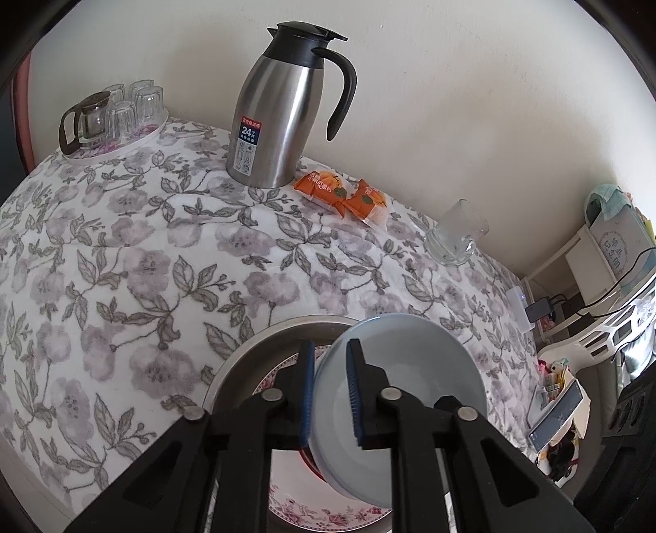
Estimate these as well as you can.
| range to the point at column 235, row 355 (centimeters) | 19.0 |
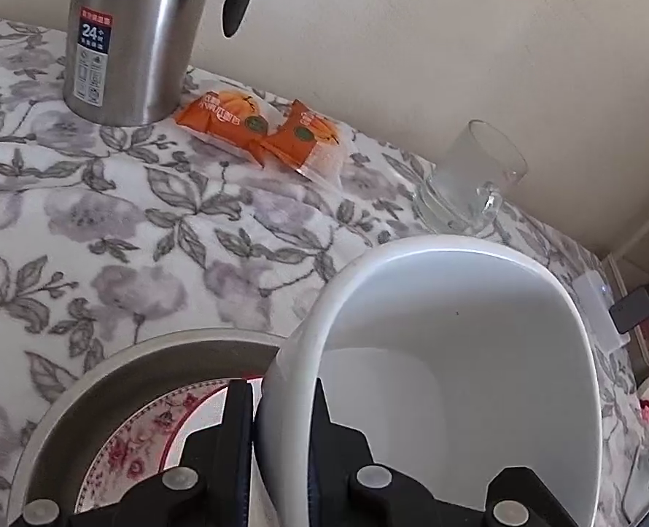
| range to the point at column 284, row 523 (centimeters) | 7.0 |
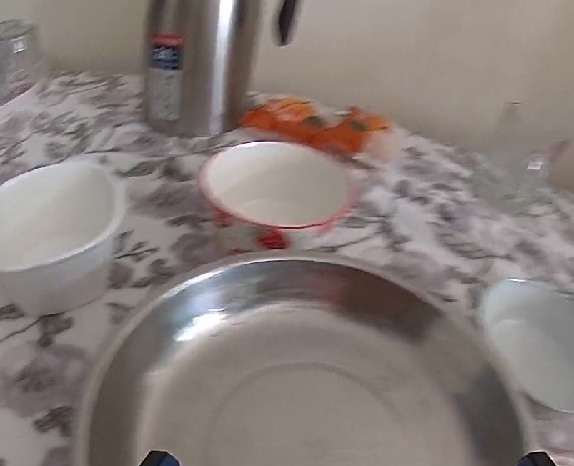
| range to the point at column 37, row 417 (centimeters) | 22.0 |
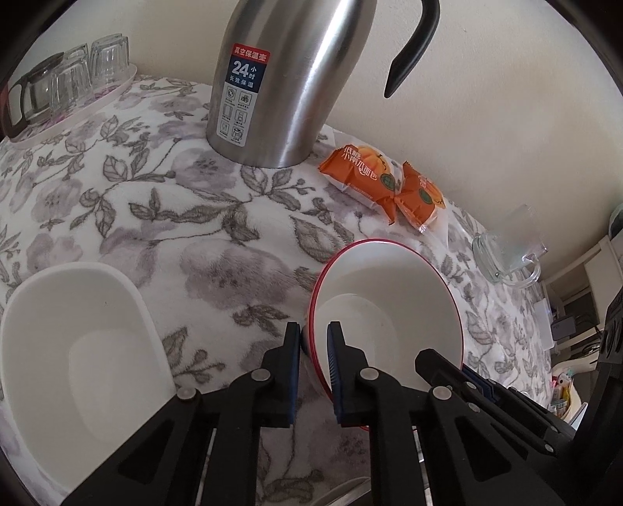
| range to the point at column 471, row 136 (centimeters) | 27.9 |
